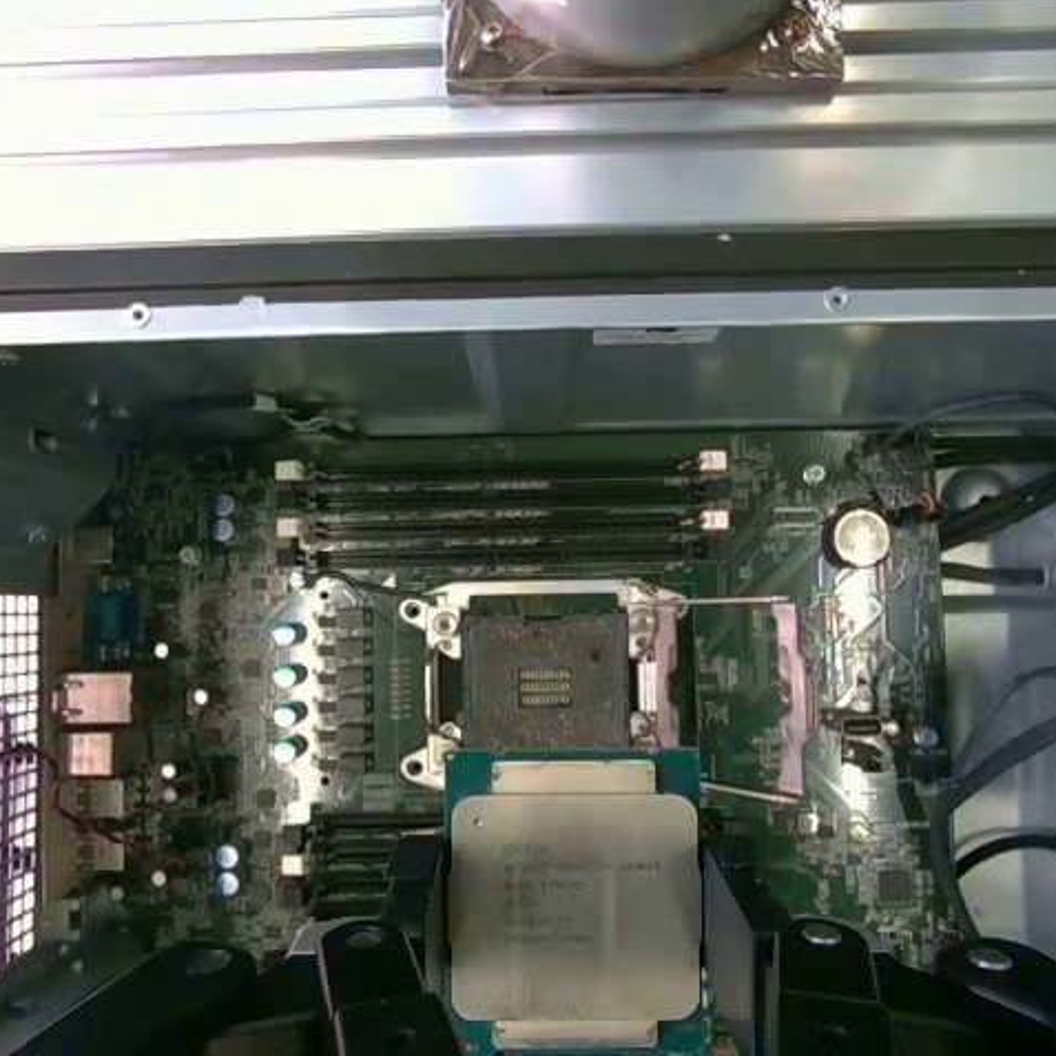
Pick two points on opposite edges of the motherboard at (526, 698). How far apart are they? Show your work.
Real span ~ 30.1 cm
Opposite edges: (60, 698), (941, 698)
Span in pixels = 941 - 60 = 881 px
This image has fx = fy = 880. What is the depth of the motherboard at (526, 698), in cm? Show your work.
Distance from the camera = focal length * real span / span in pixels = 880 * 30.1 / 881 = 30.1 cm
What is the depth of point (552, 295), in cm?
17.3
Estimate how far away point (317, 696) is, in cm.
31.5
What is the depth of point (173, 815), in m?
0.311
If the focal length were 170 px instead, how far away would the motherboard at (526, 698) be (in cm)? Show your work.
Distance from the camera = focal length * real span / span in pixels = 170 * 30.1 / 881 = 5.8 cm
